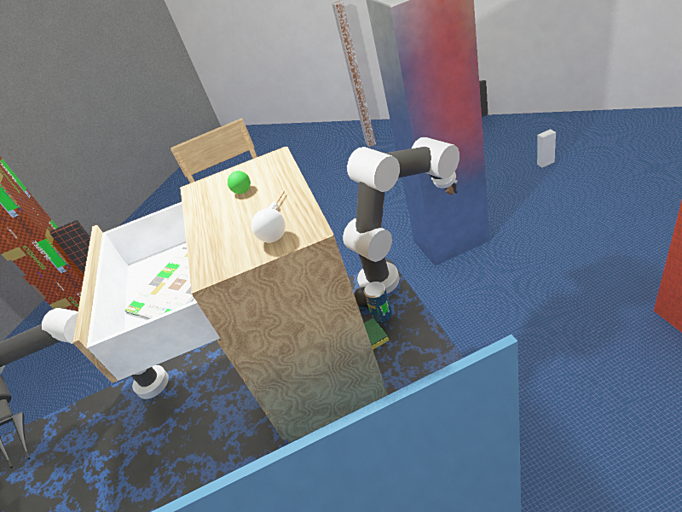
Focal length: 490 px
I'd like the distance from the camera to the spot at pixel (x=339, y=417). (in cm)
Answer: 129
Measure the straight-line distance from the sponge near (x=375, y=334) to the ball near (x=268, y=225). (in cm)
Answer: 65
Report the depth value at the spot at pixel (x=265, y=371). (in cm)
Answer: 110
Which has the larger depth value, the ball near (x=268, y=225) or the sponge near (x=375, y=334)?
Answer: sponge
The can near (x=378, y=301) is how far from the camera in cm?
Answer: 144
